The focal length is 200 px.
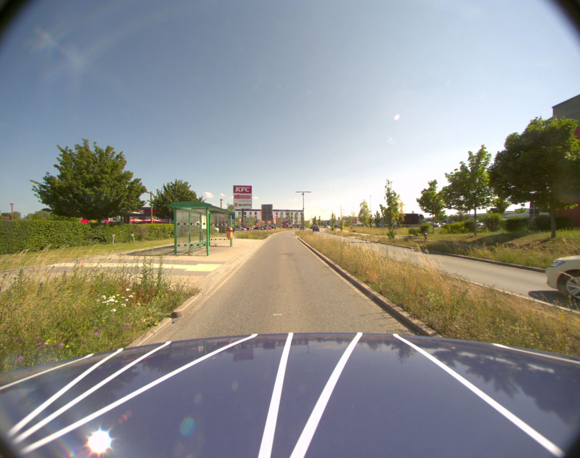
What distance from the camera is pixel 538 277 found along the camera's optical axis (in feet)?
22.8

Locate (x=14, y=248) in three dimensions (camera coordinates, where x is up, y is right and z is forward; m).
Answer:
(-0.74, -11.72, 8.64)

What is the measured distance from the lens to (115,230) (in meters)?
13.6

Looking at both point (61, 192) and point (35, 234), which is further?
point (61, 192)

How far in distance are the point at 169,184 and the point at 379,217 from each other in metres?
49.4

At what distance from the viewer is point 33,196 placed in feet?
36.9

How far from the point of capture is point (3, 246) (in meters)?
8.31

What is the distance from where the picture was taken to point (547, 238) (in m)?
13.8

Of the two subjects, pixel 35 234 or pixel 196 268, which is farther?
pixel 35 234

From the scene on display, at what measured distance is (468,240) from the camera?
59.1 ft

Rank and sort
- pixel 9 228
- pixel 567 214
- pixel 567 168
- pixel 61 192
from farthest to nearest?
1. pixel 567 214
2. pixel 567 168
3. pixel 61 192
4. pixel 9 228

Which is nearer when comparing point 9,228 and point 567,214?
point 9,228

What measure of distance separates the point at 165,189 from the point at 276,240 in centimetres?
1359

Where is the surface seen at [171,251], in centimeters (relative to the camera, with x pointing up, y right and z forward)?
(-116, -684, 1167)

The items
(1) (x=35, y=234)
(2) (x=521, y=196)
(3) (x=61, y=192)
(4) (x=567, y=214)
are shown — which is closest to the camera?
(1) (x=35, y=234)

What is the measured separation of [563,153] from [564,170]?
105cm

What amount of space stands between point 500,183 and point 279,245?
53.5 feet

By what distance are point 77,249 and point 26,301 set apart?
11530mm

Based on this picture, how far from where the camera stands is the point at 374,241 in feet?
68.8

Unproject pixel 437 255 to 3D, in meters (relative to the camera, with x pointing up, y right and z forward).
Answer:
(-1.45, 8.65, 12.01)

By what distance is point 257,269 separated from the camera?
827cm

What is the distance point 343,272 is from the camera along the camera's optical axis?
6818 mm

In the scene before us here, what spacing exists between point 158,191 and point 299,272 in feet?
72.5
